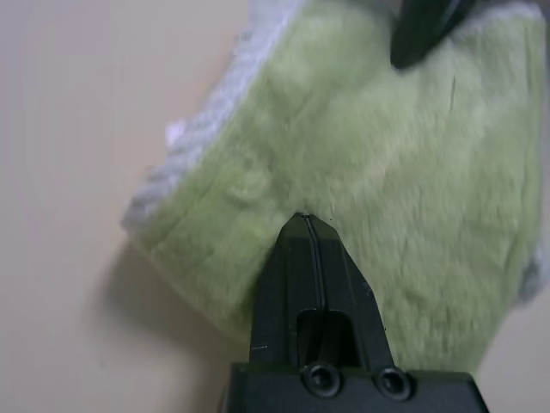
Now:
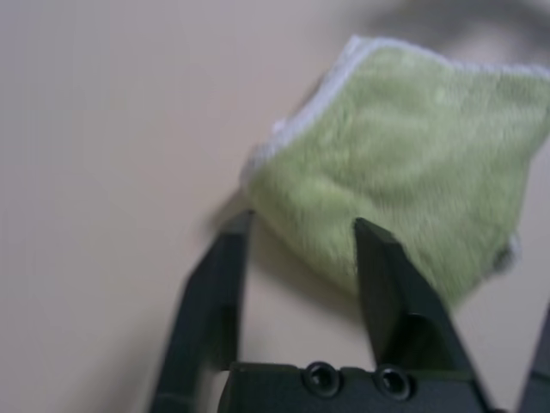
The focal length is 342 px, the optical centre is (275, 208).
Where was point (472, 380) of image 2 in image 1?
on the gripper
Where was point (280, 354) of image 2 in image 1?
out of view
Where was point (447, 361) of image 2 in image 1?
on the gripper
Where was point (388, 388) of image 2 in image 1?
on the gripper
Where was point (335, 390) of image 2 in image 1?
on the gripper
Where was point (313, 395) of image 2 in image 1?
on the gripper
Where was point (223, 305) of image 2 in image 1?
on the gripper
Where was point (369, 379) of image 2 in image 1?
on the gripper
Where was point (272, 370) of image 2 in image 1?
on the gripper
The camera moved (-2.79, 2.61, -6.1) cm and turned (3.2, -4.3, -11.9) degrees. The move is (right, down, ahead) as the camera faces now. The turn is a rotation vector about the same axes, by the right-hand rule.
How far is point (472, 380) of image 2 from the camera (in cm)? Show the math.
In image 1: it moves with the camera, so can't triangulate
Depth ≈ 6.2 cm
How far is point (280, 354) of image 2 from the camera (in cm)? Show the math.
In image 1: out of view, so can't triangulate
Depth ≈ 17.1 cm
